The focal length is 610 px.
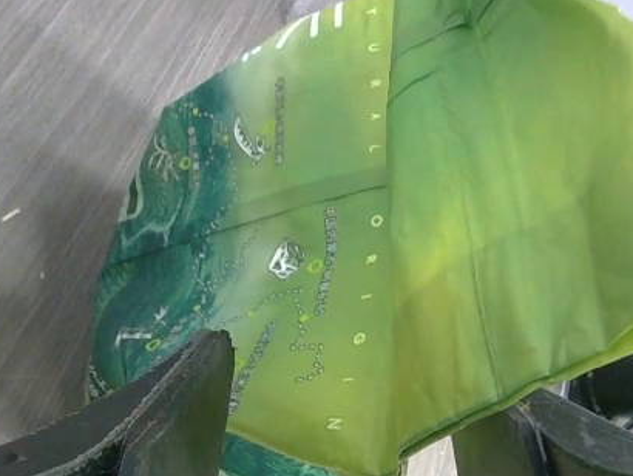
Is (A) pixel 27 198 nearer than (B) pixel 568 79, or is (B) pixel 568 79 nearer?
(B) pixel 568 79

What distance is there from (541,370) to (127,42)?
0.343 meters

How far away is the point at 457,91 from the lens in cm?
12.9

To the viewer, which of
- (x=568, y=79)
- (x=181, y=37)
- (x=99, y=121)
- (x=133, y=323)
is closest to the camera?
(x=568, y=79)

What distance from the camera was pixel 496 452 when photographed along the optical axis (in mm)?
96

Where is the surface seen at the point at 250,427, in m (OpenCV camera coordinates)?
(-0.016, 0.047, 0.148)

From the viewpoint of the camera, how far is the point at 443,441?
451 millimetres

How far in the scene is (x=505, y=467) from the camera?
0.295 feet

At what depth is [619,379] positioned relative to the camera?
0.537 m

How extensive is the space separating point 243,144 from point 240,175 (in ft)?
0.037

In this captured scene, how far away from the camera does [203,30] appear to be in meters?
0.406

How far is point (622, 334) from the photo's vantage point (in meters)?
0.085

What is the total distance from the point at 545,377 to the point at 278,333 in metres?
0.081

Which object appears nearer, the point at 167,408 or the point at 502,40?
the point at 167,408

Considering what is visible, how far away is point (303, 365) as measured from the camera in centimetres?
14.6

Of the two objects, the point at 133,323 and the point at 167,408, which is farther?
the point at 133,323

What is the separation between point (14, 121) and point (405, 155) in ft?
0.853

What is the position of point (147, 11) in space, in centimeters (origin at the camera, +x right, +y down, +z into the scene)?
(-10.3, -13.8, 38.5)

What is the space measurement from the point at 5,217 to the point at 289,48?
0.604ft

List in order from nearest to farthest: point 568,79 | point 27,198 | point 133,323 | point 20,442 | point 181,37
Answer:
point 20,442 → point 568,79 → point 133,323 → point 27,198 → point 181,37

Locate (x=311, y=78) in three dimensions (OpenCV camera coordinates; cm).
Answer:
(-0.1, -5.0, 19.2)

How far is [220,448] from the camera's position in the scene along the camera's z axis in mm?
131

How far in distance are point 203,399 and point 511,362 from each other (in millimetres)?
58
